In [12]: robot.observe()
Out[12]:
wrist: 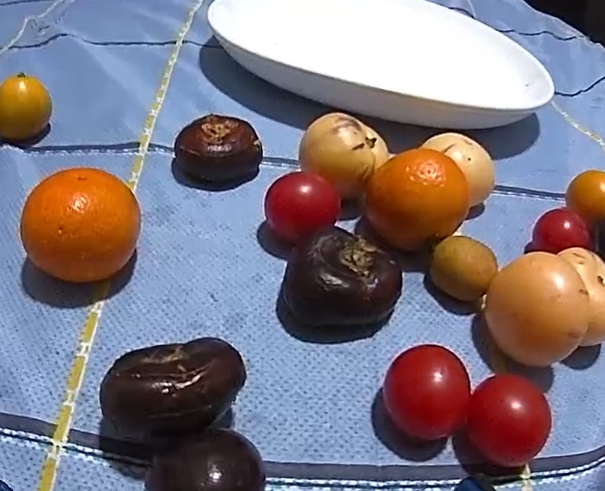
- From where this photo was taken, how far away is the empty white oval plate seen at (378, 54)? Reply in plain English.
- Its depth is about 0.402 meters.
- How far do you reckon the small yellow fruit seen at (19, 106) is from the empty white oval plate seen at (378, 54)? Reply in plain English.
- I get 0.269 meters.
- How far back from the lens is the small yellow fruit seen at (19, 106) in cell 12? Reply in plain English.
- Estimated at 0.258 meters.
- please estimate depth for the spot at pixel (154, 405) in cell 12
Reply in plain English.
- 0.130 meters, roughly.
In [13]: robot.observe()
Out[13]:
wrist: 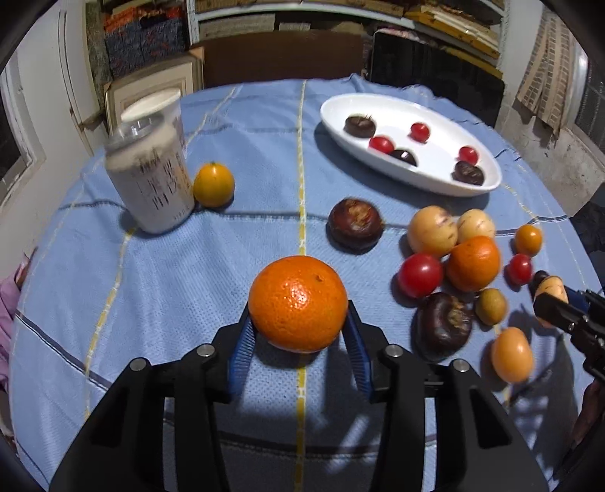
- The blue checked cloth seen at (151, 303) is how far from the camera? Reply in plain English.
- About 0.141 meters.
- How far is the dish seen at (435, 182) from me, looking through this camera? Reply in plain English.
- 0.176 meters from the camera.
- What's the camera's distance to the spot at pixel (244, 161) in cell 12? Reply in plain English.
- It's about 0.247 meters away.
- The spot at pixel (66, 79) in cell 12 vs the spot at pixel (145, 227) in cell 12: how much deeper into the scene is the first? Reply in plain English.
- The spot at pixel (66, 79) in cell 12 is 0.106 meters farther back.
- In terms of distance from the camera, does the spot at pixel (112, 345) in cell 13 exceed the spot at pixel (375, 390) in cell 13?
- Yes
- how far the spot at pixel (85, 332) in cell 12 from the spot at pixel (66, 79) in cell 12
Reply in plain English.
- roughly 0.228 meters
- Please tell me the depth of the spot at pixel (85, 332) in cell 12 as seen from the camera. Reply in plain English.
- About 0.181 meters from the camera.
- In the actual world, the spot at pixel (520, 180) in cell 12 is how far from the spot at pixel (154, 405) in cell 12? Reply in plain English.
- Somewhere around 0.255 meters.
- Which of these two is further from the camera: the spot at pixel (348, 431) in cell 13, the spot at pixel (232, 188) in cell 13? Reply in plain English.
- The spot at pixel (232, 188) in cell 13, I'd say.
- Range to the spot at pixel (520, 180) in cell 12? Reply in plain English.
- Somewhere near 0.301 meters.
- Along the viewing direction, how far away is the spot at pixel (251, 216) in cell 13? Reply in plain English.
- Around 0.189 meters.
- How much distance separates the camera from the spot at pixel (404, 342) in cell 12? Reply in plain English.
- Maybe 0.197 meters.
